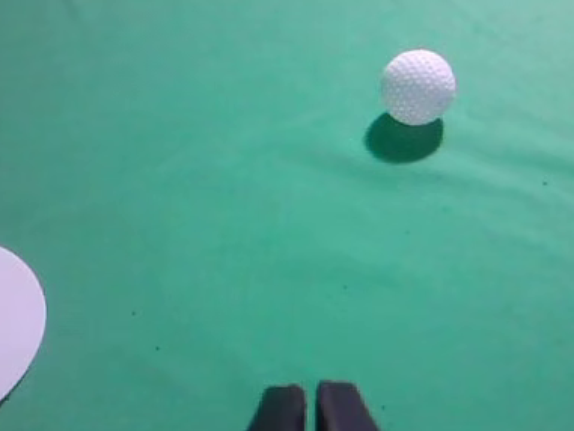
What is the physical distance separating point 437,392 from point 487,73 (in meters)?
0.21

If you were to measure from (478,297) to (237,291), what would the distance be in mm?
112

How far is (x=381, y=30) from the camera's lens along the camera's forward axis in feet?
1.56

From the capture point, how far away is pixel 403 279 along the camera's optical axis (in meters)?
0.35

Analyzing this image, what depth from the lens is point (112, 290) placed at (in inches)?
14.13

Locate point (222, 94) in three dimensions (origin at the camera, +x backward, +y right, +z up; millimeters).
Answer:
(-449, -39, 73)

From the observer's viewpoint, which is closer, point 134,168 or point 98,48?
point 134,168

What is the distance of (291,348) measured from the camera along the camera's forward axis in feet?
1.07

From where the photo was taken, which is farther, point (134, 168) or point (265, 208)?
point (134, 168)

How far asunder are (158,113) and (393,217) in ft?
0.52

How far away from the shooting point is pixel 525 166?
385mm

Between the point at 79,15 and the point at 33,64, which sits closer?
the point at 33,64

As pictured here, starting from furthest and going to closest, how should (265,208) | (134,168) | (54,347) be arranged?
(134,168) → (265,208) → (54,347)

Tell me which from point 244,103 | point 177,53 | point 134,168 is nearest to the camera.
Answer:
point 134,168

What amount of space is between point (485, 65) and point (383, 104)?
0.07 meters

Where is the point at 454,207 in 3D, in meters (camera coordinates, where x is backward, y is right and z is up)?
(-0.372, 0.084, 0.004)

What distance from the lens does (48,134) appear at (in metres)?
0.44

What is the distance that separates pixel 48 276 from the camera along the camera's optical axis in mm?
368

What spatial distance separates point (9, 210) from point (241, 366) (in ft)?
0.54

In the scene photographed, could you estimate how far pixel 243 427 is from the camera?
30.4 cm

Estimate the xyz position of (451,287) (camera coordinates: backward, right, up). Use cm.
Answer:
(-34.1, 7.6, -3.3)

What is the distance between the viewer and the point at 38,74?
479 mm

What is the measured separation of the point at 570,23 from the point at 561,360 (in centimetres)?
24.0
